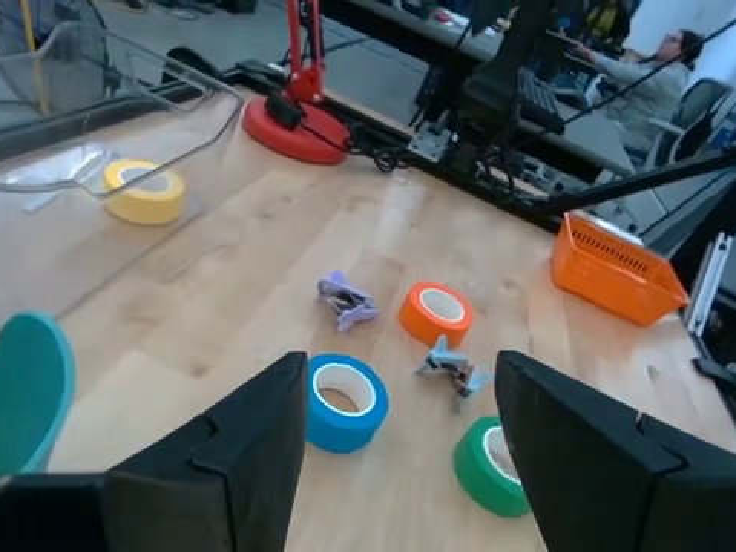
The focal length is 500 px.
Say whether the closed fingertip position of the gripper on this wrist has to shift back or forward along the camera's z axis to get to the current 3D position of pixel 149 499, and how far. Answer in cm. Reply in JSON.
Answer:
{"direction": "back", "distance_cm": 6.8}

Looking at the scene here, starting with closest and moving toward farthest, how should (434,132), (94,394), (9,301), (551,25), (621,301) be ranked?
(94,394), (9,301), (621,301), (551,25), (434,132)

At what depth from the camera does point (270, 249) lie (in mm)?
453

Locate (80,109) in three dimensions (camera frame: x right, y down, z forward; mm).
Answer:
(-291, -168, 492)

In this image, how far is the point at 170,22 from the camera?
3.723 meters

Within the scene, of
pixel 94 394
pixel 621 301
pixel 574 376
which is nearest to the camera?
pixel 94 394

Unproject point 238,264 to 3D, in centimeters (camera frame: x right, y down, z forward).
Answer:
(-11.0, -1.0, 41.9)

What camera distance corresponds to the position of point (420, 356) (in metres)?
0.413

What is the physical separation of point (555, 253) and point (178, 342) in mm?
500

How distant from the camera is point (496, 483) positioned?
1.012 ft

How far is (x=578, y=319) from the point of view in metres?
0.570

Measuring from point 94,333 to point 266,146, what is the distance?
374mm

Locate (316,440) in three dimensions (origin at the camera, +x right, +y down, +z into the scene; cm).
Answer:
(-3.2, 10.1, 30.3)

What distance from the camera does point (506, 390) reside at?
100 millimetres

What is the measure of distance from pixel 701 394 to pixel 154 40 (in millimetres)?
3681

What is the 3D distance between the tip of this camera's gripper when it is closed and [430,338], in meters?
0.320

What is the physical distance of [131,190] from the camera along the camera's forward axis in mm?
394

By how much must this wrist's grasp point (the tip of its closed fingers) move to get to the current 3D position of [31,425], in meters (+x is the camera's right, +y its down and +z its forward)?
(-0.124, 0.032, 0.057)

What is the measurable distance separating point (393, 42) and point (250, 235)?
2.400 feet

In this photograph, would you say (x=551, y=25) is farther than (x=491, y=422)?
Yes

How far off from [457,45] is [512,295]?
627 mm

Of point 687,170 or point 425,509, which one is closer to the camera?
point 425,509

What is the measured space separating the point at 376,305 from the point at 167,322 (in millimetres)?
182

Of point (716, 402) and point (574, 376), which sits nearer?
point (574, 376)

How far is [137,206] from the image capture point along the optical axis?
15.59 inches

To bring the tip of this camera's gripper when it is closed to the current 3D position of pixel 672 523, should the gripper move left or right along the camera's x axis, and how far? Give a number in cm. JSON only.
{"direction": "right", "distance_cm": 2.7}

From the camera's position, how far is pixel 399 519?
0.943ft
